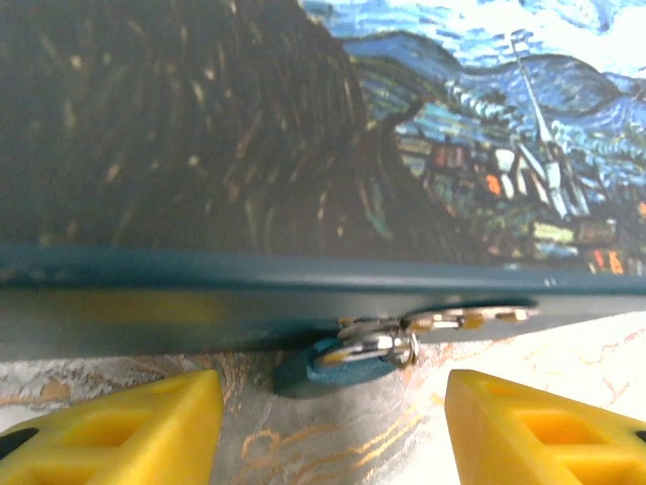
pre-approach end effector alignment for the padlock at (321,370):
0.3cm left, 1.3cm up
